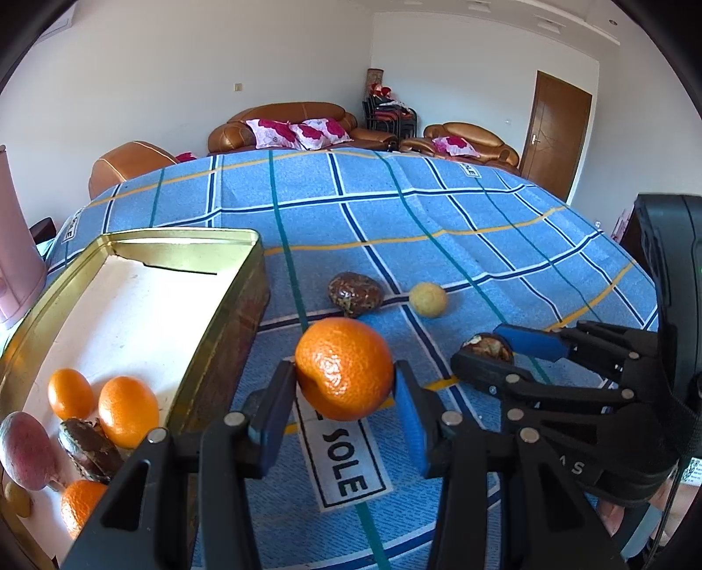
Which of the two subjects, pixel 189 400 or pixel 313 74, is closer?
pixel 189 400

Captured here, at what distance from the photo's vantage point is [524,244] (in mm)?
287

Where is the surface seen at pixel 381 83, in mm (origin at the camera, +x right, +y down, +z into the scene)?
(611, -3424, 3201)

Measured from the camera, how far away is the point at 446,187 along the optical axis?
338mm

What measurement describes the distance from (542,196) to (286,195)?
414mm

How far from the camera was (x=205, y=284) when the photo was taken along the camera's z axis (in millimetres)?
200

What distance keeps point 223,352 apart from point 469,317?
17.7 centimetres

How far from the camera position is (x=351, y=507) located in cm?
9.9

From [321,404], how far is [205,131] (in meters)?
2.753

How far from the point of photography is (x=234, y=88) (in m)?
1.860

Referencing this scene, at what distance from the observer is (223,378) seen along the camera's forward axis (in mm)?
126

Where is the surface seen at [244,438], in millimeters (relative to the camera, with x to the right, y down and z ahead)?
(-30, 43, 70)

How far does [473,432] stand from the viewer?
0.067 m

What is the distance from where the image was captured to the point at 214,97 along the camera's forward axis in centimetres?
176.8

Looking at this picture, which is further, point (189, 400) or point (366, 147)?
point (366, 147)

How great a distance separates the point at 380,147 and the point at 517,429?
126.07 inches

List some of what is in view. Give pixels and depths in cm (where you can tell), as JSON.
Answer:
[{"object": "door", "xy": [557, 132]}, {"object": "reddish fruit", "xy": [24, 450]}, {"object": "dark fruit", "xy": [88, 447]}, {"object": "gold tin", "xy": [237, 303], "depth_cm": 14.1}]

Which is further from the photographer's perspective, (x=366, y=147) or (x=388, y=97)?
(x=388, y=97)
